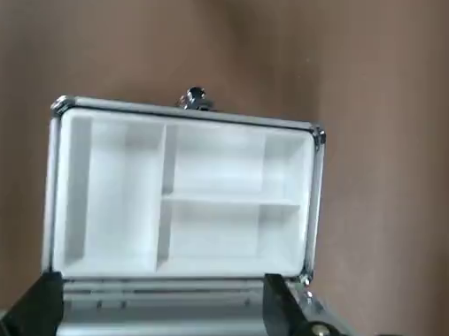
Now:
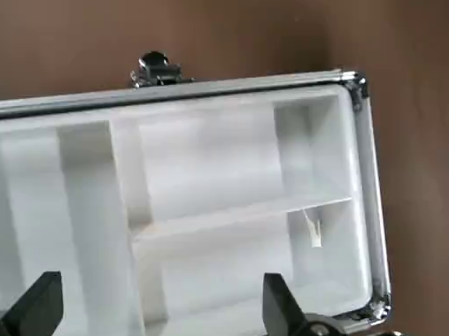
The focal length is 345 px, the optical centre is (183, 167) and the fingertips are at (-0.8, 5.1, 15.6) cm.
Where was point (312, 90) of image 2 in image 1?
[291, 132]
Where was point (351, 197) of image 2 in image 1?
[301, 204]
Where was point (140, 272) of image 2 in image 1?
[161, 223]
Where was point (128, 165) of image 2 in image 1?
[165, 153]
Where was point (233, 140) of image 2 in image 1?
[236, 152]
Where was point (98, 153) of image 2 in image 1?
[148, 141]
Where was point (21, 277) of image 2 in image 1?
[86, 207]
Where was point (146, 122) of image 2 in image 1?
[184, 130]
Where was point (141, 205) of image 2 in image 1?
[169, 179]
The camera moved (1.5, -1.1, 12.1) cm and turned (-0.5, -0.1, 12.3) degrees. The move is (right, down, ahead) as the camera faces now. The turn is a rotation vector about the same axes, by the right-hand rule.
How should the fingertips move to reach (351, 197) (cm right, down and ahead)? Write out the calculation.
In image 1: (301, 204)
Lens distortion: small
Corrected for the turn = (301, 204) rotated by (0.5, 0.1, -12.3) degrees = (306, 175)
Shift in x = 306 - 351 = -45 px
Pixels from centre = 306 - 183 = 123 px
Depth = (focal length * move right - pixels from centre * move ahead) / shift = (345 * 1.5 - 123 * 12.1) / (-45) = (517.5 - 1488.3) / (-45) = -970.8 / (-45) = 21.6 cm
Right of the camera = (x - centre x) * depth / focal length = (351 - 183) * 21.6 / 345 = 10.5 cm
Down from the camera = (y - centre y) * depth / focal length = (197 - 167) * 21.6 / 345 = 1.9 cm
From the fingertips = (right, down, depth) - fingertips = (10.5, 1.9, 21.6) - (-0.8, 5.1, 15.6) = (11.3, -3.2, 6.0) cm
If I closed now, would that point be between the fingertips? no
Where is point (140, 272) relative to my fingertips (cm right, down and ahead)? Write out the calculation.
In image 1: (161, 223)
Lens distortion: small
Corrected for the turn = (161, 223) rotated by (0.5, 0.1, -12.3) degrees = (174, 223)
Shift in y = 223 - 272 = -49 px
Pixels from centre = 223 - 167 = 56 px
Depth = (focal length * move down - pixels from centre * move ahead) / shift = (345 * (-1.1) - 56 * 12.1) / (-49) = (-379.5 - 677.6) / (-49) = -1057.1 / (-49) = 21.6 cm
Right of the camera = (x - centre x) * depth / focal length = (140 - 183) * 21.6 / 345 = -2.7 cm
Down from the camera = (y - centre y) * depth / focal length = (272 - 167) * 21.6 / 345 = 6.6 cm
From the fingertips = (right, down, depth) - fingertips = (-2.7, 6.6, 21.6) - (-0.8, 5.1, 15.6) = (-1.9, 1.5, 6.0) cm
If I closed now, would that point be between the fingertips? no
